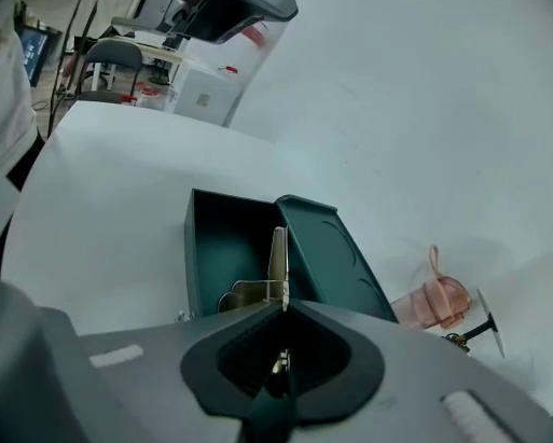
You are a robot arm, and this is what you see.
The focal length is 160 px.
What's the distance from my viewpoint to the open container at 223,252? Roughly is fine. The open container at 223,252 sits about 8 in away.
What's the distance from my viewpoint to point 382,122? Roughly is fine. Point 382,122 sits about 14 in away.
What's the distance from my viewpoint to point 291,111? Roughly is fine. Point 291,111 sits about 21 in away.
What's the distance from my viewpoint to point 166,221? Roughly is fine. Point 166,221 sits about 7 in away.
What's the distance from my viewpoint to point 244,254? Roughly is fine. Point 244,254 sits about 8 in away.
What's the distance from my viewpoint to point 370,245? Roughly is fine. Point 370,245 sits about 16 in away.
